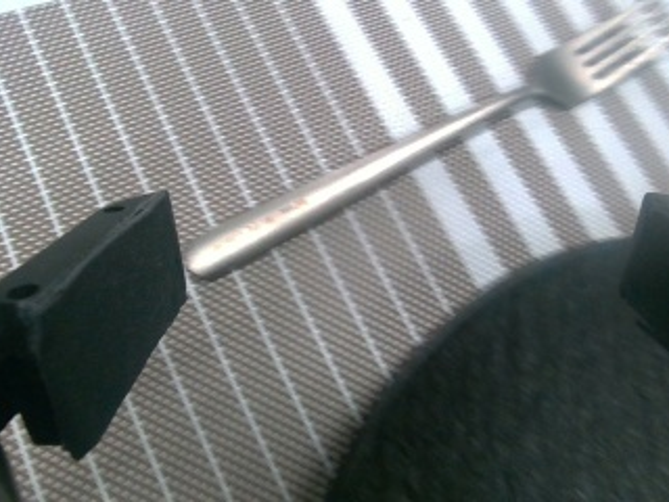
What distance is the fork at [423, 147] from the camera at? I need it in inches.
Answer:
5.7
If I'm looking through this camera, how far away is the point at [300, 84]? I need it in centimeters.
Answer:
14.6
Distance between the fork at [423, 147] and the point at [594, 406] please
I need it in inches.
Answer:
3.6
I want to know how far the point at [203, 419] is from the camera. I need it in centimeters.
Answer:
11.8
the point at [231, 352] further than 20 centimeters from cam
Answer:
nope
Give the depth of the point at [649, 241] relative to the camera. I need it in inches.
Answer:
3.1
